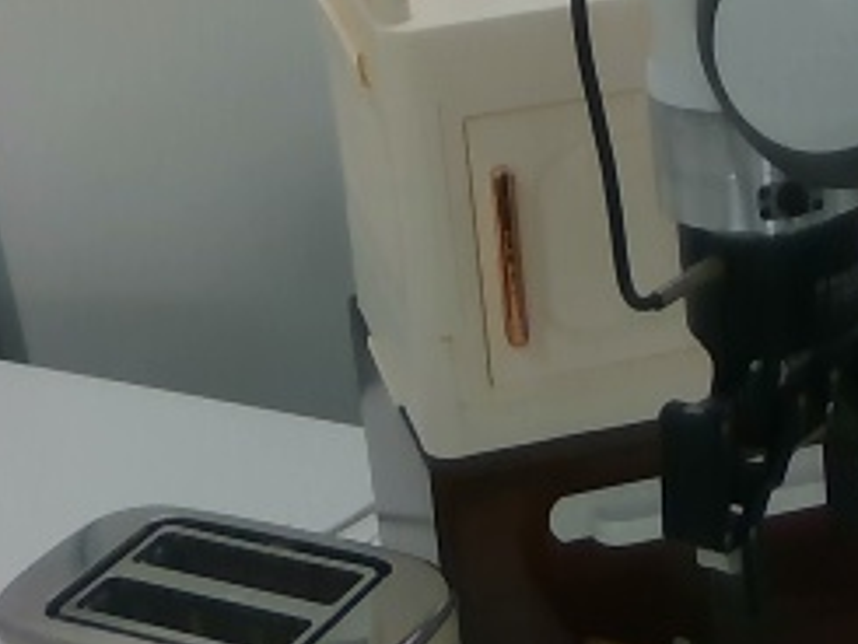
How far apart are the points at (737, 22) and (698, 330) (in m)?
0.205
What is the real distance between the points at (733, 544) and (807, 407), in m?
0.062
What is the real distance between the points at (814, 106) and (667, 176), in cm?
16.4
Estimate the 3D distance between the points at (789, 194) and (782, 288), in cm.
4.5
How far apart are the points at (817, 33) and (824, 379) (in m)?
0.249
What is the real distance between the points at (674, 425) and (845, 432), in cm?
12.6
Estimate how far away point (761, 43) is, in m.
0.655
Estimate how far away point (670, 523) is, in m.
0.856
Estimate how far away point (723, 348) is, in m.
0.842
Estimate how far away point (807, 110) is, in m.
0.660
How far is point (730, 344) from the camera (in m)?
0.839
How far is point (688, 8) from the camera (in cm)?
76.9
